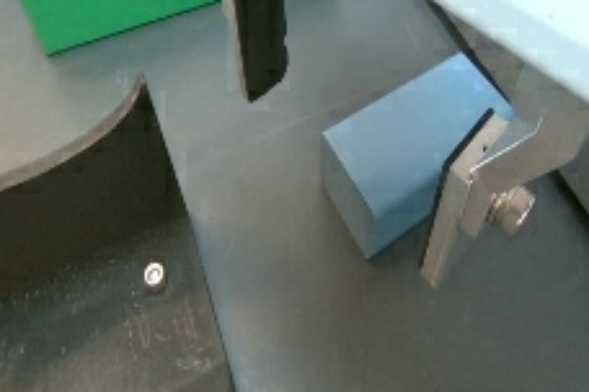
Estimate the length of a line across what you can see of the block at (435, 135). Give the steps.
Physical span ≈ 10.4 cm
Edge pixels: (335, 202), (498, 94)
Span in pixels = √((498 − 335)² + (202 − 94)²) = 196 px
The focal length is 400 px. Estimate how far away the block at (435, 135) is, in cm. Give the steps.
Depth = focal length × physical span ÷ span in pixels = 400 × 10.4 ÷ 196 = 21.2 cm
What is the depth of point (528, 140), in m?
0.091
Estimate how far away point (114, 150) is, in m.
0.176
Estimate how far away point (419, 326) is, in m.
0.204
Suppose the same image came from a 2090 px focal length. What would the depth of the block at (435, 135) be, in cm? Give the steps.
Depth = focal length × physical span ÷ span in pixels = 2090 × 10.4 ÷ 196 = 110.9 cm
